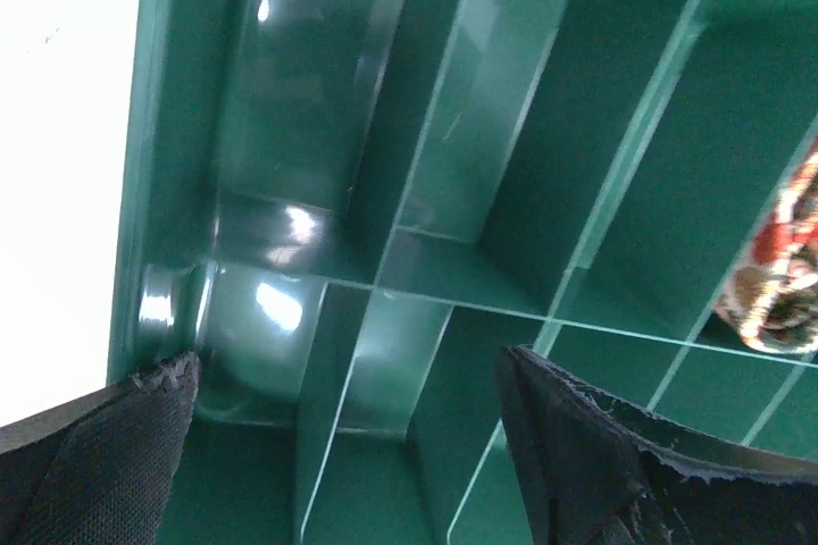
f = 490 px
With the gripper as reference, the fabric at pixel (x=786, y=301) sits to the right.
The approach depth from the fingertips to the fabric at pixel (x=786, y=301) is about 1.6 in.
